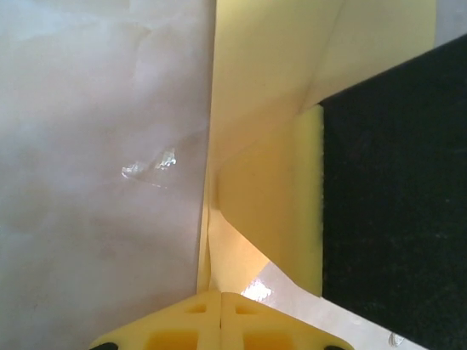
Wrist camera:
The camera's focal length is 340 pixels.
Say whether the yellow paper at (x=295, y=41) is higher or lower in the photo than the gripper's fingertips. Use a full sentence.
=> The yellow paper at (x=295, y=41) is higher in the photo.
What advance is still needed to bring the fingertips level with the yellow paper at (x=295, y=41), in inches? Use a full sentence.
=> Looking down the gripper's axis, the fingertips are behind the yellow paper at (x=295, y=41) by 1.9 in.
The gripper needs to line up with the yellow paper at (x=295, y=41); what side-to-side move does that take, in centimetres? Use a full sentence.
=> For the fingers to line up with the yellow paper at (x=295, y=41), the hand should shift 2.3 cm right.
